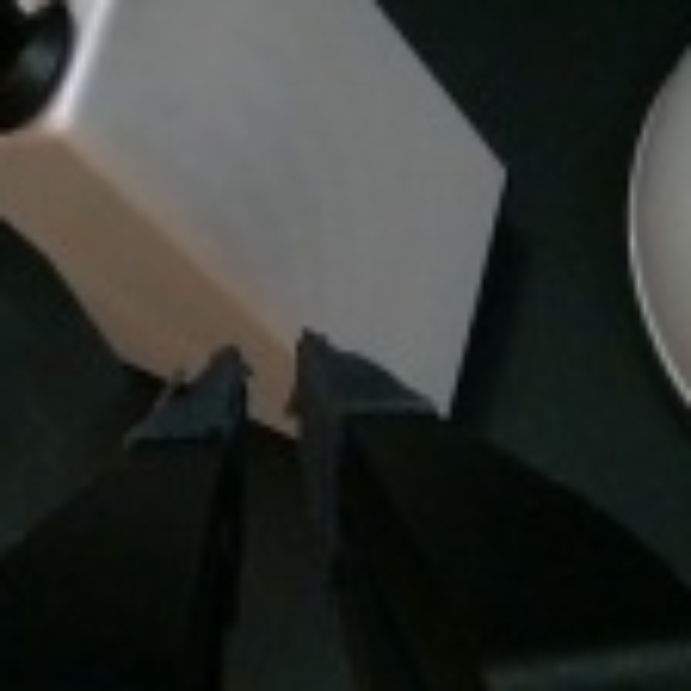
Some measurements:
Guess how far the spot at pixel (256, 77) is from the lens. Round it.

21 cm

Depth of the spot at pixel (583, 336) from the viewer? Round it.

29 cm

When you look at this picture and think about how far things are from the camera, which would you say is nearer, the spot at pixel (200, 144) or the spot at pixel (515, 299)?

the spot at pixel (200, 144)

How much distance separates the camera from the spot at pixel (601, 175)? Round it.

31 cm

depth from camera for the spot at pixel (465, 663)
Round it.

8 cm

